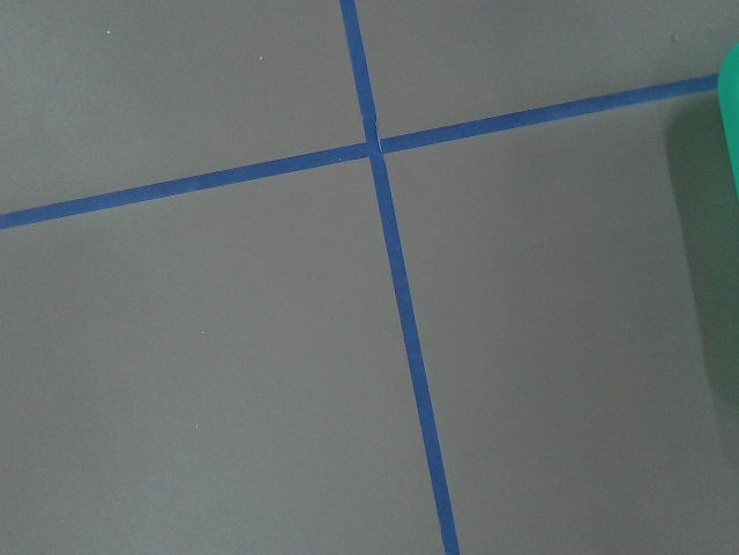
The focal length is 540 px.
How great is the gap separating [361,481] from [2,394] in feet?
0.837

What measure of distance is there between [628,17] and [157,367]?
0.392 meters

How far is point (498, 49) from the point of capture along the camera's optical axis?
0.355m

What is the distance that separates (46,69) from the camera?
0.364 meters

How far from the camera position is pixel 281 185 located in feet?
1.184

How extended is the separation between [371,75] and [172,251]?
178 millimetres

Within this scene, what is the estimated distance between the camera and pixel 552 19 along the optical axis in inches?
13.94

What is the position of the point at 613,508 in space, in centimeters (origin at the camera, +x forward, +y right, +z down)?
(35.9, 16.4, 15.3)

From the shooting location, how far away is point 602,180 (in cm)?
35.5

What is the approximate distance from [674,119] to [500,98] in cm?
11.6

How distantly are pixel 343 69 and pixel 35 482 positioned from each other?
35.3 centimetres

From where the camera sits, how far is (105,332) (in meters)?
0.366

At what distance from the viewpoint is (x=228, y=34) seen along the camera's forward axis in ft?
1.181

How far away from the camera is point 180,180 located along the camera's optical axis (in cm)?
36.3

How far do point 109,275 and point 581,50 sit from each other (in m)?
0.351

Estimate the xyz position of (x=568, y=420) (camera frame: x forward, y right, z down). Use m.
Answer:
(0.359, 0.133, 0.094)

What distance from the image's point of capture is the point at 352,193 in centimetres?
36.0

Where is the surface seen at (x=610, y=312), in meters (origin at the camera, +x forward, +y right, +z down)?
(0.356, 0.160, 0.022)
